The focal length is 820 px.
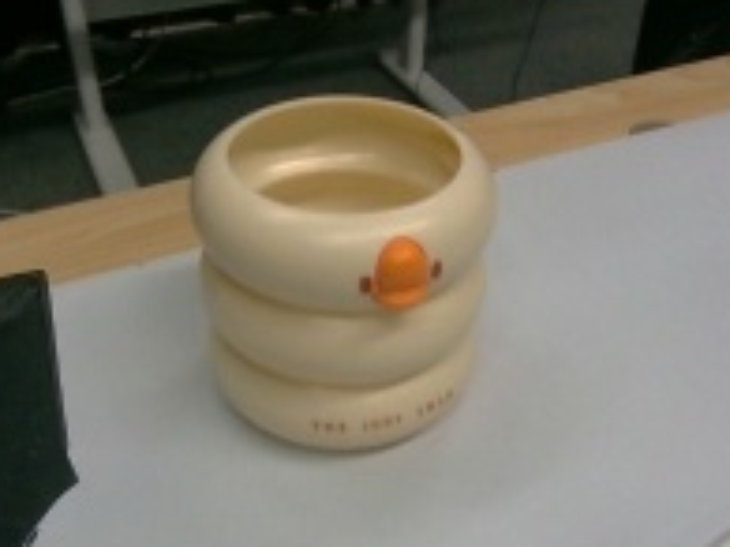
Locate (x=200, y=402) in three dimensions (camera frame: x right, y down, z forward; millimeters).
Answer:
(-63, 50, 315)

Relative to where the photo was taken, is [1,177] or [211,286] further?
[1,177]

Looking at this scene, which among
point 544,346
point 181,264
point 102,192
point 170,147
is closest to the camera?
point 544,346

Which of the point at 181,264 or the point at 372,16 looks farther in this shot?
the point at 372,16

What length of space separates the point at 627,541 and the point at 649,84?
1.386 feet

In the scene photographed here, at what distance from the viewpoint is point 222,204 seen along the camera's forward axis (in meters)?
0.253

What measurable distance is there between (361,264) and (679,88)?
445mm

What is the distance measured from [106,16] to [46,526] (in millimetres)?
1552

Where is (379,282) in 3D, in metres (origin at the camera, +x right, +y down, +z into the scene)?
(0.004, 0.003, 0.241)

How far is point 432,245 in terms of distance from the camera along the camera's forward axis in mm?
245

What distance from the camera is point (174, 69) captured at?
2003 millimetres

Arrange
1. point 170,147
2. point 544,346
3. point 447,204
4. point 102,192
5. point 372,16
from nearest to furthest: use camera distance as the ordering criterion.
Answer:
1. point 447,204
2. point 544,346
3. point 102,192
4. point 170,147
5. point 372,16

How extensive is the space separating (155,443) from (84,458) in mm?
25

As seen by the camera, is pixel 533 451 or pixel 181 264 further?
pixel 181 264

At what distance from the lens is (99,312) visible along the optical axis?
1.166 feet

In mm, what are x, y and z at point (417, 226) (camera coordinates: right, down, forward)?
(16, -14, 243)

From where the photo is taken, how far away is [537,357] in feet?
1.111

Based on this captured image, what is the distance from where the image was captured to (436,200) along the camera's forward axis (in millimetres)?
250

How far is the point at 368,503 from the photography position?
279mm

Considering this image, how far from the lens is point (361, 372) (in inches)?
10.45

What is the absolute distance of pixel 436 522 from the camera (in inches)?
10.79

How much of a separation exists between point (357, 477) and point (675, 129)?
0.333 meters

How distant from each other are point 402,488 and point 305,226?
104mm
